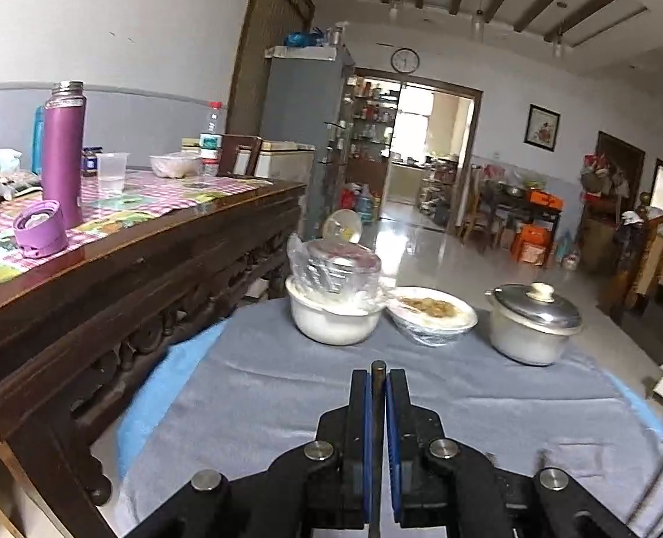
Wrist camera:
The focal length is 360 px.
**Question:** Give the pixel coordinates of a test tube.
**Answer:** I'd need a view that shows the test tube, and this one doesn't.

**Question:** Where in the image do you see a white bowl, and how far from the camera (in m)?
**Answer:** [335, 319], 0.582 m

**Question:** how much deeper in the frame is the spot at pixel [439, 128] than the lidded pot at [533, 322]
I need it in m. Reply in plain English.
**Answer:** The depth gap between the lidded pot at [533, 322] and the farther spot at pixel [439, 128] is 3.959 m.

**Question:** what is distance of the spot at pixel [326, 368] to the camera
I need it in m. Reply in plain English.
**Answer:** The estimated depth of the spot at pixel [326, 368] from the camera is 0.544 m.

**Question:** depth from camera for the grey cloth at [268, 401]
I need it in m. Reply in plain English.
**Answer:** The depth of the grey cloth at [268, 401] is 0.455 m.

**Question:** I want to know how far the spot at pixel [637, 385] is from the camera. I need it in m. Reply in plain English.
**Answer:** The spot at pixel [637, 385] is at a depth of 1.520 m.

